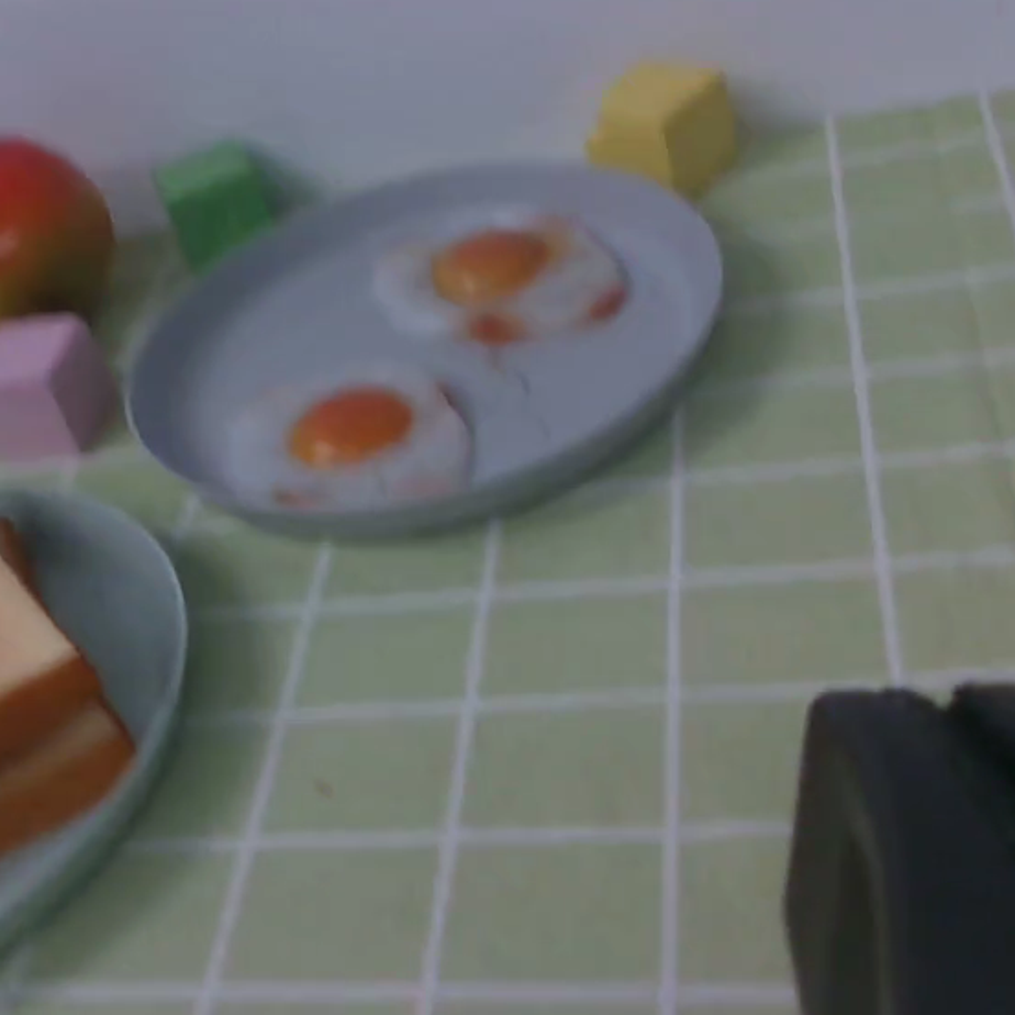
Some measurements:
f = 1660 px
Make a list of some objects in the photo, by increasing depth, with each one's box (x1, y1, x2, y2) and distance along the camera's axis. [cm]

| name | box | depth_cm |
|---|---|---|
| fried egg | [226, 363, 472, 510] | 48.8 |
| fried egg | [374, 207, 628, 347] | 53.7 |
| yellow cube | [586, 62, 736, 196] | 54.3 |
| gray plate | [127, 162, 721, 536] | 57.1 |
| green cube | [154, 141, 273, 272] | 60.3 |

